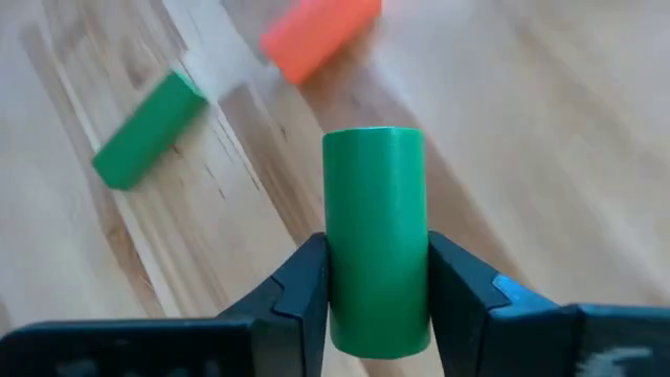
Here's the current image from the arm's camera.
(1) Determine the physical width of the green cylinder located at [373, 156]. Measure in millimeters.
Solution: 27 millimeters
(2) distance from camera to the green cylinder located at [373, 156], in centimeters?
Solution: 8.9 centimeters
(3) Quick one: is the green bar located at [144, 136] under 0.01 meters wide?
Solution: No
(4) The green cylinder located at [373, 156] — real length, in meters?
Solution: 0.061 meters
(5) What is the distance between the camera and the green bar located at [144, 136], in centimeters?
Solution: 19.2 centimeters
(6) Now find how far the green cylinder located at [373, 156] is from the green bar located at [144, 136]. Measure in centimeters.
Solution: 16.0 centimeters
